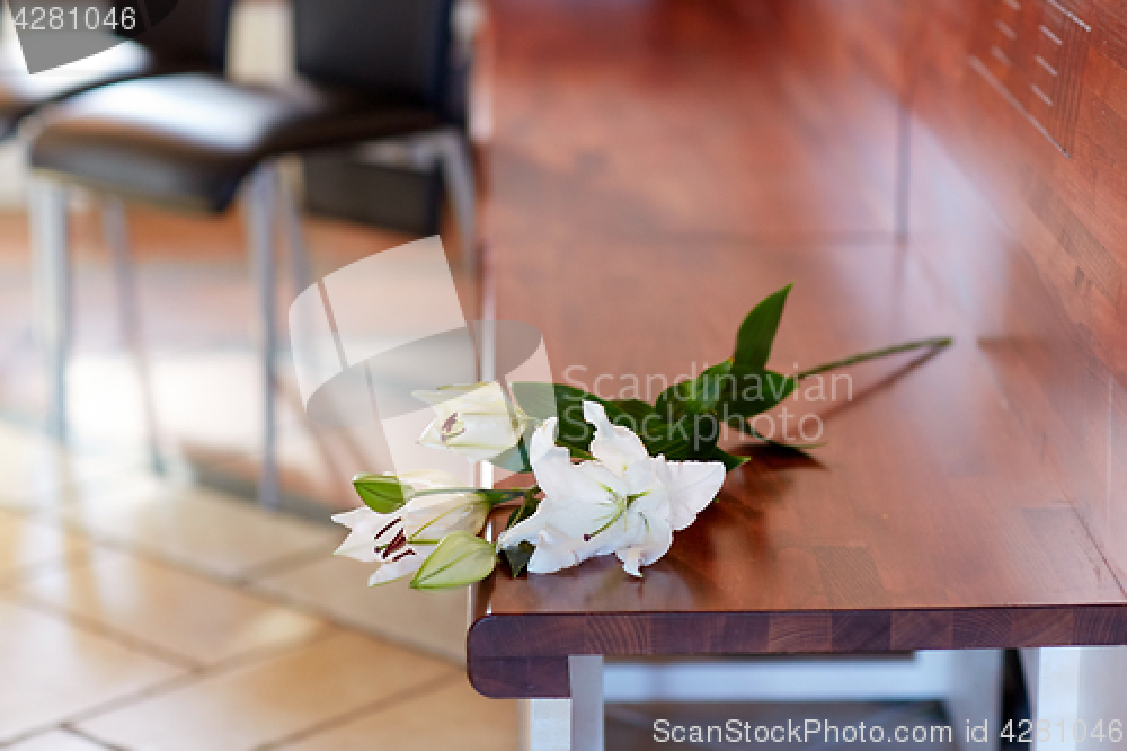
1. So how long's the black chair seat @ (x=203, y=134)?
0.50 m
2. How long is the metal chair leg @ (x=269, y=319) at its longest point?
0.41 m
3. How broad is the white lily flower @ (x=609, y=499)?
0.16 m
